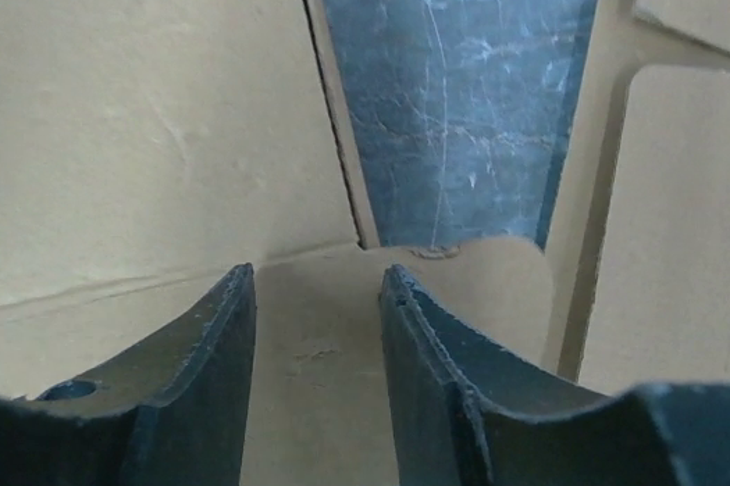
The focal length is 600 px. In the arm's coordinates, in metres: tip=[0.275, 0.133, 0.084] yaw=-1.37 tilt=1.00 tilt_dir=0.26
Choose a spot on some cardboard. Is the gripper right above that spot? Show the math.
Cardboard: at (631, 43)
Going straight down, the gripper lands at: (323, 276)
Gap right in the picture ≈ 0.104 m
Gap up in the picture ≈ 0.081 m
Picture right, in the arm's axes = (cos(yaw), sin(yaw)) = (cos(-1.37), sin(-1.37)) = (0.199, -0.980)
Picture up, in the arm's axes = (-sin(yaw), cos(yaw)) = (0.980, 0.199)
Move = gap right × picture right + gap up × picture up = 0.104 × (0.199, -0.980) + 0.081 × (0.980, 0.199) = (0.100, -0.086) m
Target = tip + move = (0.275, 0.133) + (0.100, -0.086) = (0.375, 0.047) m
Distance to move = √(0.100² + (-0.086)²) = 0.132 m
Lined up (within 0.02 m)? 0.132 ≥ 0.02, so no
